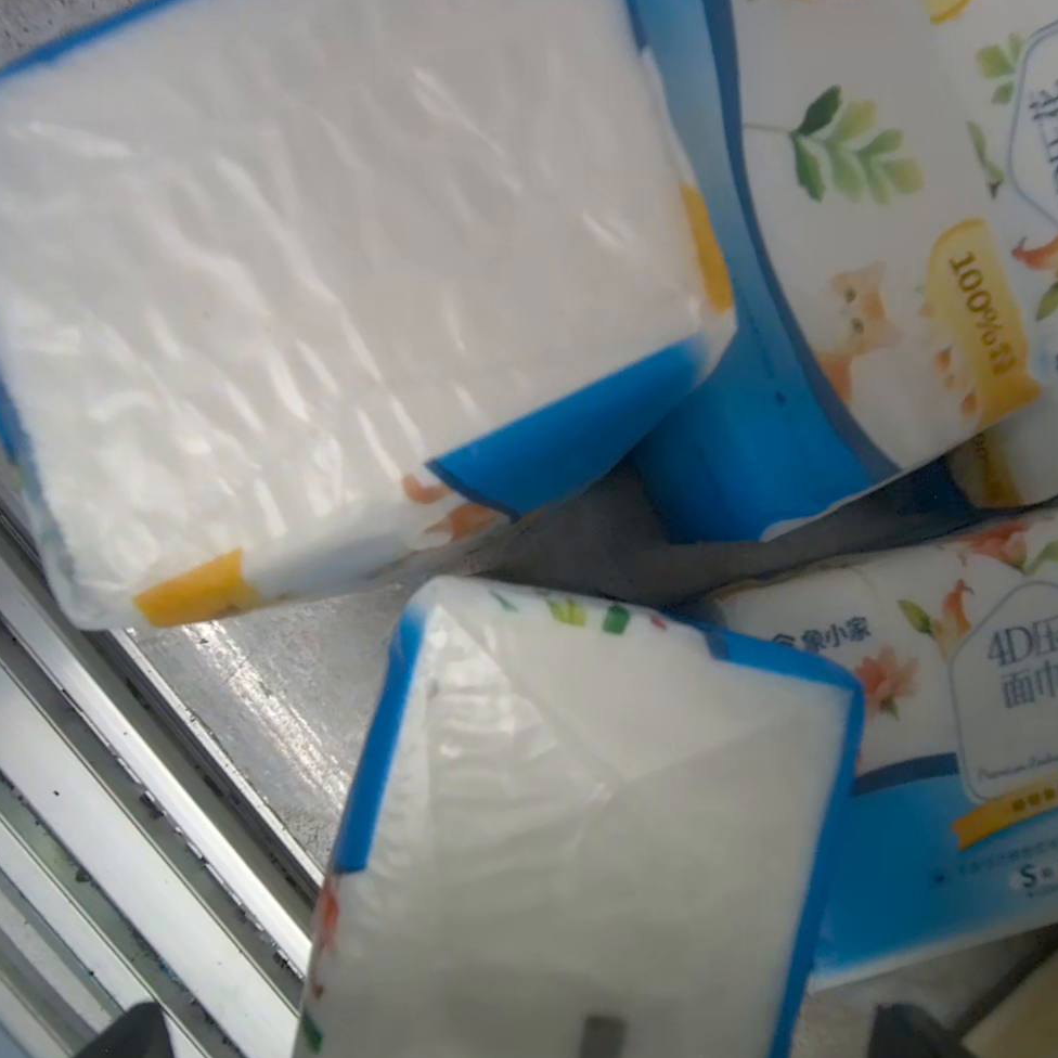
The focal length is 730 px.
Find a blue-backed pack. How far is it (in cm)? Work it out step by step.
Pixel: (579, 871)
Edge pixels: (324, 894), (798, 1007)
Size in the image = sqrt((798 - 324)^2 + (1007 - 894)^2) = 487 px
Real size ≈ 6.7 cm
Distance from the camera = focal length * real size / size in the image = 730 * 6.7 / 487 = 10.0 cm
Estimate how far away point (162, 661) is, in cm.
22.3
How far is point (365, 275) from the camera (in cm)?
9.2
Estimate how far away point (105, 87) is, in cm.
8.8
